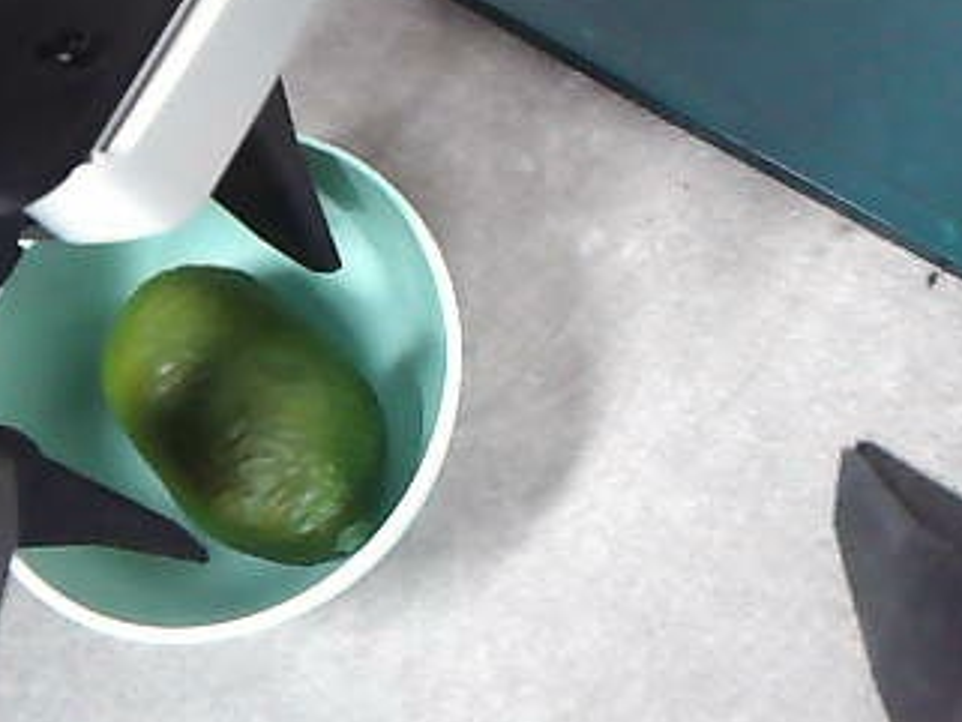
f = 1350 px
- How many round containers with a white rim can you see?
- Just one
- Please report the distance between the fingertips and the bowl at <427, 310>. Tell me briefly.
- 20.7 cm from the fingertips.
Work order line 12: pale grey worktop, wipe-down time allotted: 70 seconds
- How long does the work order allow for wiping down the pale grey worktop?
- 70 seconds
- Is the gap between the fingertips and the avocado at <250, 411> smaller than 41 cm? True or false?
- True.
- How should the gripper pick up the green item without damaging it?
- Close the fingers gently around its sides and lift it slowly, so it doesn't get bruised or dented.
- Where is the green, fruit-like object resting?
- It is resting inside the mint-coloured round container.
